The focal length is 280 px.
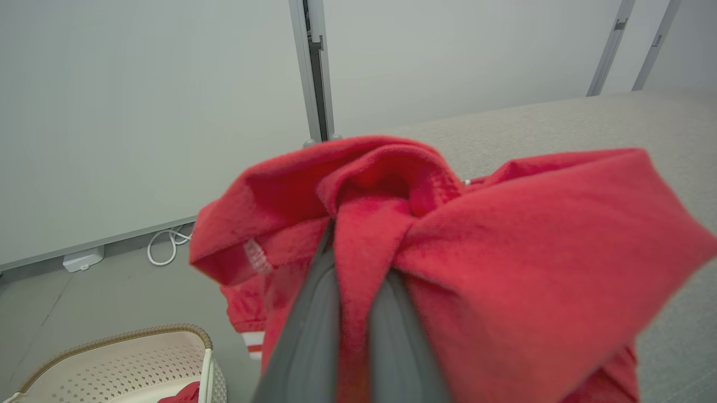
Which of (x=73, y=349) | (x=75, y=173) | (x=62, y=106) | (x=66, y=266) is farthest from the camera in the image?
(x=66, y=266)

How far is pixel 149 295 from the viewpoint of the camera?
682mm

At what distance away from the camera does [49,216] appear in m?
0.663

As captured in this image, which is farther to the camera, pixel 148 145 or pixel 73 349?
pixel 148 145

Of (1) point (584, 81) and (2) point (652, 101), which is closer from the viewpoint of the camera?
(2) point (652, 101)

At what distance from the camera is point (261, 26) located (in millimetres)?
607

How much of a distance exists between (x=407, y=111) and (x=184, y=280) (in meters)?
0.801

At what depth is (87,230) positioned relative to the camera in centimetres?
71.7

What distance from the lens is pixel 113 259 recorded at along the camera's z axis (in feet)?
2.576

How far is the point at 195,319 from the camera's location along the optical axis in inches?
24.61

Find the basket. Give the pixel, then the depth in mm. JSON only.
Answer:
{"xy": [129, 364], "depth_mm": 459}

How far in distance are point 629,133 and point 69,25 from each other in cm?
103.7

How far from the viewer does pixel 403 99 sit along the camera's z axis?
0.822 metres

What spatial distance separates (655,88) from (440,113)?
31.35 inches

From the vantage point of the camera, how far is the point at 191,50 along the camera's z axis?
1.928ft

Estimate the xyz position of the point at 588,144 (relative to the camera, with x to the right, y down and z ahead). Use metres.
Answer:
(0.358, -0.086, 0.409)

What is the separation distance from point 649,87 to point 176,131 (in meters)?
1.533

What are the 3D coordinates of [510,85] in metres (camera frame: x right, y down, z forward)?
(0.521, -0.387, 0.907)
